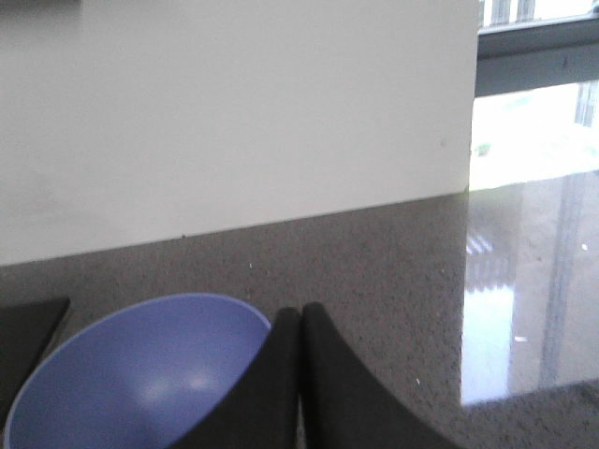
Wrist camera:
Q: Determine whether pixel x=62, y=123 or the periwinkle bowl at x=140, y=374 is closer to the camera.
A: periwinkle bowl at x=140, y=374
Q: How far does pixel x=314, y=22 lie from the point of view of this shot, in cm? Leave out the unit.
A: 48.5
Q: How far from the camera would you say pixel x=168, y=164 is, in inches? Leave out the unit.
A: 20.9
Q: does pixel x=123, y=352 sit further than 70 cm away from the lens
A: No.
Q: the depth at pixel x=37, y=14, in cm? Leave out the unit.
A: 45.4
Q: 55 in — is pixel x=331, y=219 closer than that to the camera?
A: Yes.
